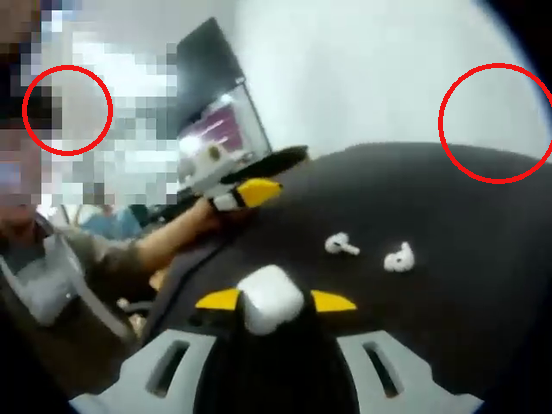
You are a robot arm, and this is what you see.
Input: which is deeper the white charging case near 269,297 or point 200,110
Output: point 200,110
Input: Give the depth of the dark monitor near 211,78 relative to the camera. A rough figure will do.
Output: 21 inches
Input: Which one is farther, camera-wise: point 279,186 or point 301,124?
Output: point 301,124
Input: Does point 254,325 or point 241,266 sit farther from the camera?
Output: point 241,266
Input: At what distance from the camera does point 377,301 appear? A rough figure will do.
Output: 4 inches
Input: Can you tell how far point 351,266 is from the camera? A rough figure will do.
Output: 5 inches
